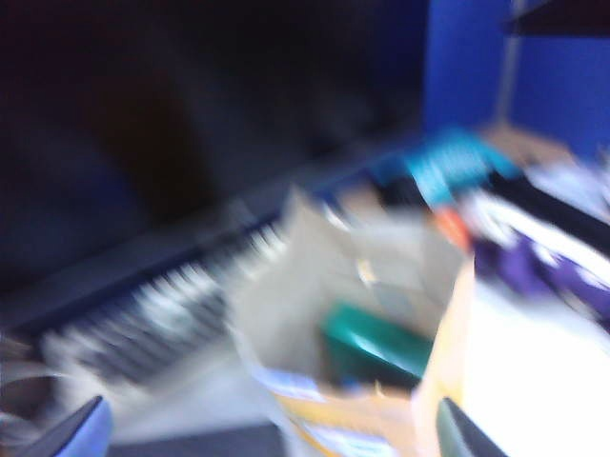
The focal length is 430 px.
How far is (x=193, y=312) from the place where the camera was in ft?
1.888

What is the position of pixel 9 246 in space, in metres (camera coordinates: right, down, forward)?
(-0.274, 0.015, 0.391)

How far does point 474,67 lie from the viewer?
2.718ft

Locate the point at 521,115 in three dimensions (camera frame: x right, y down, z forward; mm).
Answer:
(436, -238, 908)

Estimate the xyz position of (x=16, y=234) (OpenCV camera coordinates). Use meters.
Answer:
(-0.266, 0.004, 0.390)

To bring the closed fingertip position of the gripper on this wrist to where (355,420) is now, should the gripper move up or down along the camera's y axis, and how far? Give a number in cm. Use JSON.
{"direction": "down", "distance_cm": 7.5}

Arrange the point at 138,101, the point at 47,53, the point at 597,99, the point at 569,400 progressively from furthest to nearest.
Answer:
the point at 597,99, the point at 569,400, the point at 138,101, the point at 47,53

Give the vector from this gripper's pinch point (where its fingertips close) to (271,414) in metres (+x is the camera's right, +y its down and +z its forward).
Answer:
(-0.039, 0.176, 0.406)

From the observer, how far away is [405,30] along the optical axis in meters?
0.531

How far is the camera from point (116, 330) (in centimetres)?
56.2

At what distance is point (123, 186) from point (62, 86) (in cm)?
10.3

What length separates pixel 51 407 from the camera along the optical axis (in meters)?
0.509

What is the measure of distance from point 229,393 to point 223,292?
0.133 metres

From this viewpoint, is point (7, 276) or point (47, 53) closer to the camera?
point (47, 53)

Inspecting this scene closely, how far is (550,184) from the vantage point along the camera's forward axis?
0.672m

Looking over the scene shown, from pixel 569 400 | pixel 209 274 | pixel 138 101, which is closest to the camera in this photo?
pixel 138 101

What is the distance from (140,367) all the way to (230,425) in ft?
0.449

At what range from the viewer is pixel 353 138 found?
56.6 centimetres

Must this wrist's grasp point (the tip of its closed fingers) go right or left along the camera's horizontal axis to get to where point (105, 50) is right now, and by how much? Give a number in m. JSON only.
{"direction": "left", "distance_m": 0.163}

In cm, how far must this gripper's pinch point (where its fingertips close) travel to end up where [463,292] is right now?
18.0

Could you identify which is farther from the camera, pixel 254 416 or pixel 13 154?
pixel 254 416

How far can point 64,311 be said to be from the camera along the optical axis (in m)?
0.568

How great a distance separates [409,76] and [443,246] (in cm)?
35.5

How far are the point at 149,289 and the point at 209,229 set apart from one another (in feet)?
0.583

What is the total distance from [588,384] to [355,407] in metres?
0.382

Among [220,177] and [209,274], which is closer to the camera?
[220,177]

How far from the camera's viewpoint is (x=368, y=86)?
53.9 cm
